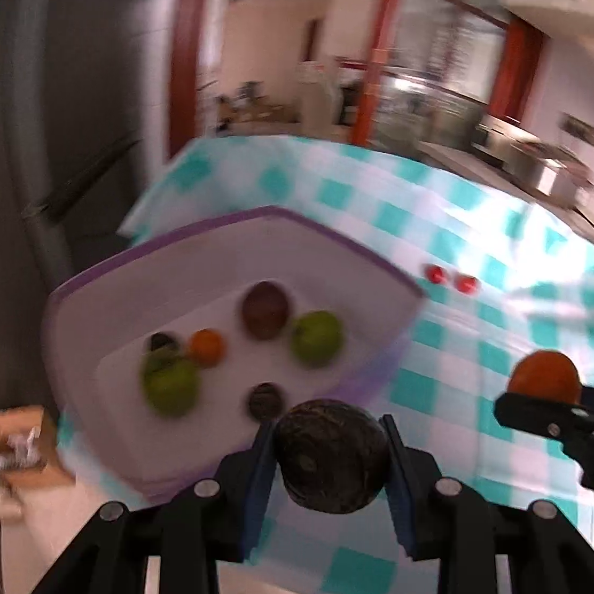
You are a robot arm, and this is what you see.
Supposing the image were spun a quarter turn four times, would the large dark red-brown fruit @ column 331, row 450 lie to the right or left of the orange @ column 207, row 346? right
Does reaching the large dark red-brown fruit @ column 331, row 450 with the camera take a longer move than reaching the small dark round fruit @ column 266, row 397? no
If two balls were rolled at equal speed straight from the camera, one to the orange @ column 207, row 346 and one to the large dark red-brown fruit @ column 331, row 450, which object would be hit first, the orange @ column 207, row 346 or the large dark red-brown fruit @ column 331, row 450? the large dark red-brown fruit
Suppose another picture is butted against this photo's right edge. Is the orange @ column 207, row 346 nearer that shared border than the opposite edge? no
